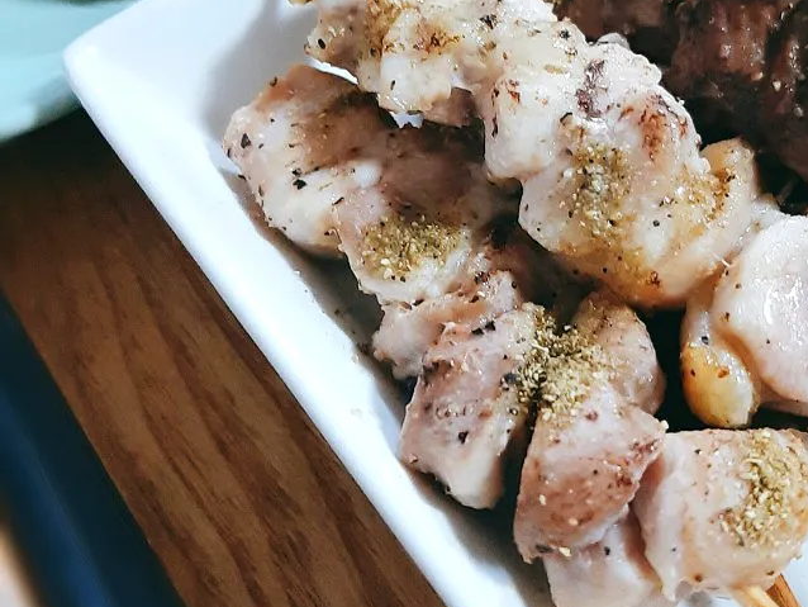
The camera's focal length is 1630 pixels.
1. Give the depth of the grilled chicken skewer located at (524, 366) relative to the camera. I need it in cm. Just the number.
21.7
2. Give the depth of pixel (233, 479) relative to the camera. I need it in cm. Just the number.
24.2
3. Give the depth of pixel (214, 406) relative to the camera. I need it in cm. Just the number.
25.0
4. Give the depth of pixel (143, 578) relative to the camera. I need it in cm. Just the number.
23.5
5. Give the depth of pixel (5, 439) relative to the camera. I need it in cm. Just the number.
24.9
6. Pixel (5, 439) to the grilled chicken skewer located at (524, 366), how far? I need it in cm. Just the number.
8.7
